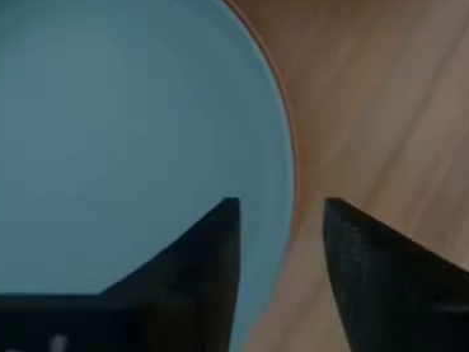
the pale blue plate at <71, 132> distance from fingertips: 12.3 centimetres
